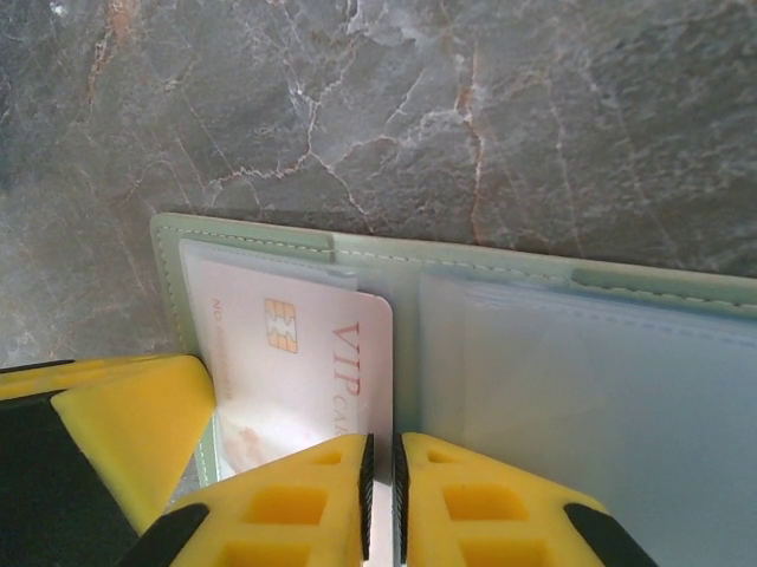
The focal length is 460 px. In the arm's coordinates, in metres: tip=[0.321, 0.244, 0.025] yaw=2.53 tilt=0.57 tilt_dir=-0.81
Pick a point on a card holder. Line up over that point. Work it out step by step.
Card holder: pixel (473, 266)
Spot straight below the gripper: (386, 451)
Offset right in the picture ≈ 0.013 m
Offset up in the picture ≈ 0.040 m
Picture right, in the arm's axes = (cos(yaw), sin(yaw)) = (cos(2.53), sin(2.53)) = (-0.819, 0.574)
Picture up, in the arm's axes = (-sin(yaw), cos(yaw)) = (-0.574, -0.819)
Move = offset right × picture right + offset up × picture up = 0.013 × (-0.819, 0.574) + 0.040 × (-0.574, -0.819) = (-0.034, -0.025) m
Target = tip + move = (0.321, 0.244) + (-0.034, -0.025) = (0.287, 0.219) m
Length of the move = √((-0.034)² + (-0.025)²) = 0.042 m
Lined up already (within 0.02 m)? 0.042 ≥ 0.02, so no
